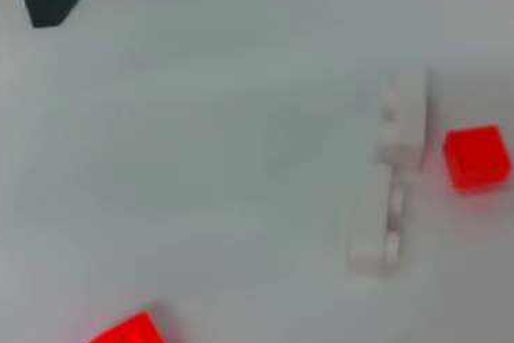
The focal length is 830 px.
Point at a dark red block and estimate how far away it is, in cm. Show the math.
Pixel: (477, 159)
Endpoints: (469, 130), (486, 187)
Size in pixels = √((486 - 469)² + (187 - 130)²) = 59 px
Real size ≈ 1.8 cm
Depth = focal length × real size / size in pixels = 830 × 1.8 / 59 = 25.3 cm
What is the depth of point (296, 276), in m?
0.25
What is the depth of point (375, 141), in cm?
27.4
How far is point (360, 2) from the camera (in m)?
0.31
